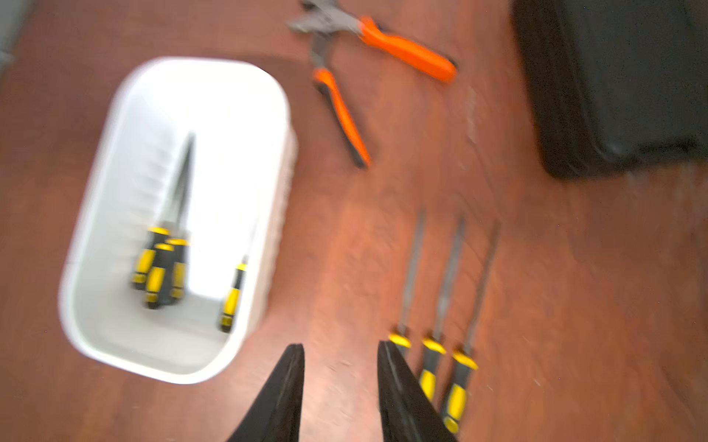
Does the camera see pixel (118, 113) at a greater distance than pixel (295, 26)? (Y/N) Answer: N
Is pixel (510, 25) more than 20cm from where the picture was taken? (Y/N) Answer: Y
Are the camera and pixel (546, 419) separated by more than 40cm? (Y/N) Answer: N
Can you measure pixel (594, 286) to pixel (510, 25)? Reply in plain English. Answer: The distance separating pixel (594, 286) and pixel (510, 25) is roughly 24.7cm.
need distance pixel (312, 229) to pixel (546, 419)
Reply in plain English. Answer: The 3D distance between pixel (312, 229) and pixel (546, 419) comes to 25.5cm.
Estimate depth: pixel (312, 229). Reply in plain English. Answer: Measured from the camera, pixel (312, 229) is 24.7cm away.
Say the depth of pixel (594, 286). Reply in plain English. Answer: The distance between the camera and pixel (594, 286) comes out to 21.6cm.
